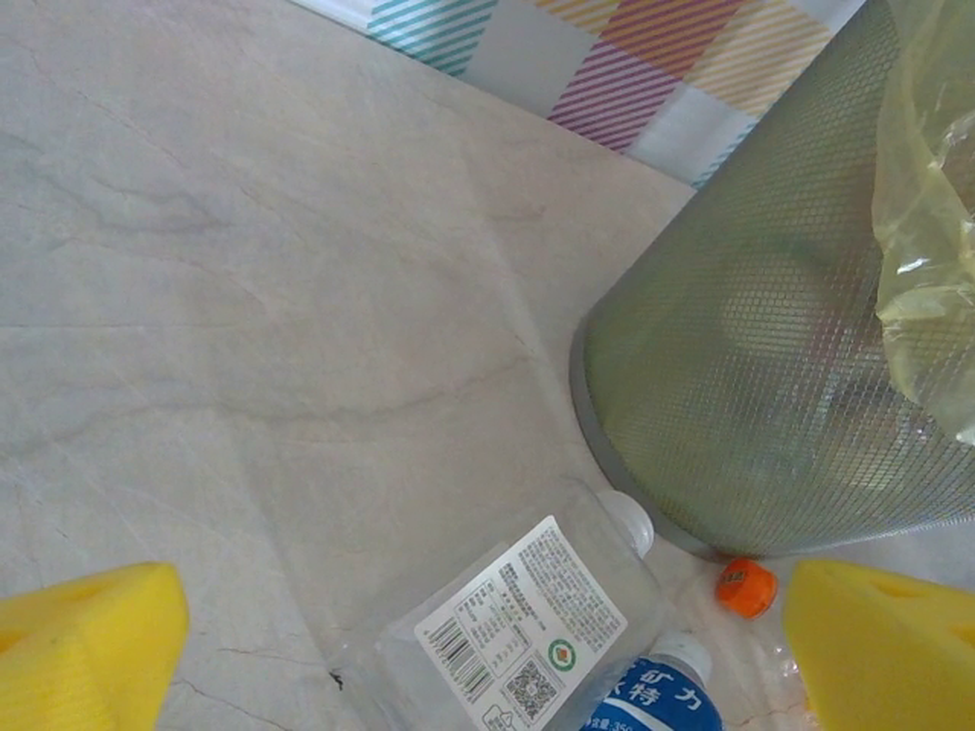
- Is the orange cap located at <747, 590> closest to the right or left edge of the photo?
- Right
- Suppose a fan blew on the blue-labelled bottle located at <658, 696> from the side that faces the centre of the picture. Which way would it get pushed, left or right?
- Right
